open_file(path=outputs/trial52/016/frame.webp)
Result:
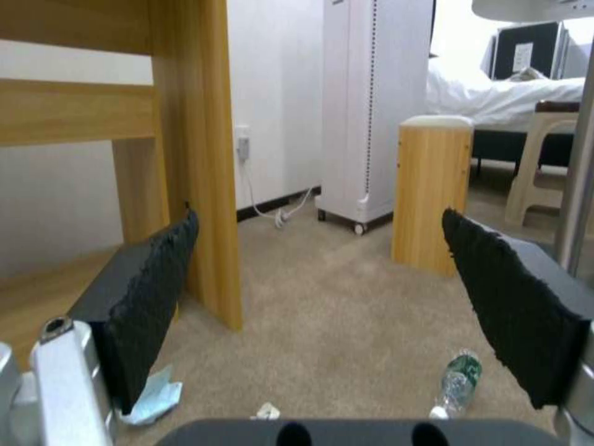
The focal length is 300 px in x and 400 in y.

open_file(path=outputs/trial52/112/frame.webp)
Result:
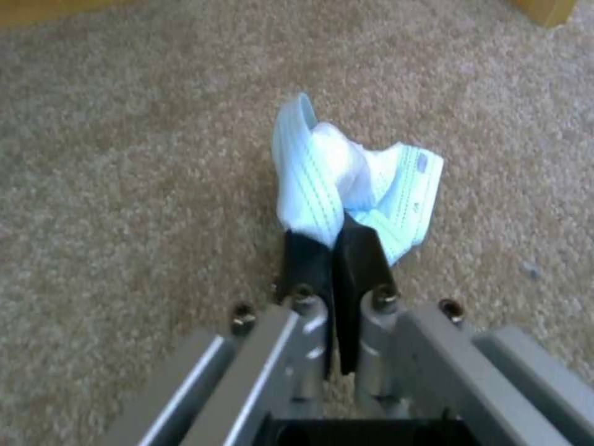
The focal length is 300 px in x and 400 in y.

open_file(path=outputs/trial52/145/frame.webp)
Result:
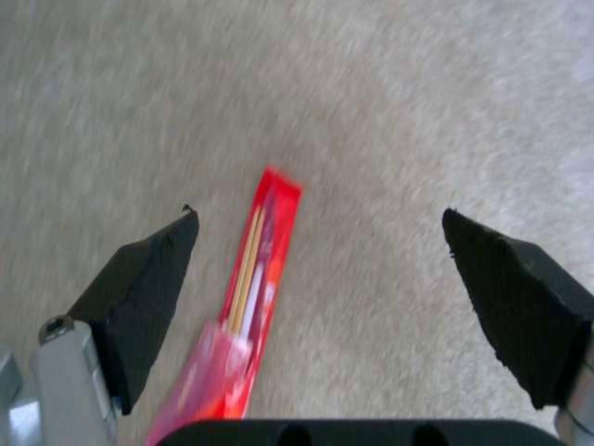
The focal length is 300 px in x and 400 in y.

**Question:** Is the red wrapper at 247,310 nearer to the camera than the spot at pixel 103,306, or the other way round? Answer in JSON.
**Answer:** {"result": "spot at pixel 103,306"}

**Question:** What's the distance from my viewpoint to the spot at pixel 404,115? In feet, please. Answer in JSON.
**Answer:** {"result_ft": 1.1}

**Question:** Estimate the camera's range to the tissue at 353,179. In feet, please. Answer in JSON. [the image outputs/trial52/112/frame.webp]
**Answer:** {"result_ft": 0.4}

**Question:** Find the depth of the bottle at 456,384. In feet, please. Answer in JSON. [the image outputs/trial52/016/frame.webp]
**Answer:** {"result_ft": 2.0}

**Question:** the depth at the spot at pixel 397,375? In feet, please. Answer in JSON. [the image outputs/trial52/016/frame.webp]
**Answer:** {"result_ft": 2.2}

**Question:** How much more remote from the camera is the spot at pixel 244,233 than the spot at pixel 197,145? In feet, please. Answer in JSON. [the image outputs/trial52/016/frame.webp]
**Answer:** {"result_ft": 2.1}

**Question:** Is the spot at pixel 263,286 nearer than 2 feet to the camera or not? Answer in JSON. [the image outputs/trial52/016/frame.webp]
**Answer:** {"result": false}

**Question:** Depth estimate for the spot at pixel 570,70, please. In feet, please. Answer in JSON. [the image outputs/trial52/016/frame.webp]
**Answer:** {"result_ft": 13.0}

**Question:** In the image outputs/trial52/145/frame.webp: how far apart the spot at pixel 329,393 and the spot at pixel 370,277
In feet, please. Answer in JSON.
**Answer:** {"result_ft": 0.3}

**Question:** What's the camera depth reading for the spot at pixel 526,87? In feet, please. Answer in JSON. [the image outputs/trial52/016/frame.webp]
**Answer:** {"result_ft": 5.8}

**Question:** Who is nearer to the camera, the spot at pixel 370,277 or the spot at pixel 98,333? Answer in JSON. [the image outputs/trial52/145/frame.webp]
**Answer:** {"result": "spot at pixel 98,333"}

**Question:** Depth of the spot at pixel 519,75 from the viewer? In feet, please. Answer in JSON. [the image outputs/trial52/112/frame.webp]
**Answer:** {"result_ft": 0.7}

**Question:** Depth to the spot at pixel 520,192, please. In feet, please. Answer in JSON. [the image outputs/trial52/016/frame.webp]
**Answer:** {"result_ft": 4.8}

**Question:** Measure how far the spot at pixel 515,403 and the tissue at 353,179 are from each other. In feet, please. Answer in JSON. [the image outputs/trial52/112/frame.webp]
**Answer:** {"result_ft": 0.3}

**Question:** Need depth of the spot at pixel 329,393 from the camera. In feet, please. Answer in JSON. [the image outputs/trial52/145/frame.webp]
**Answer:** {"result_ft": 0.9}

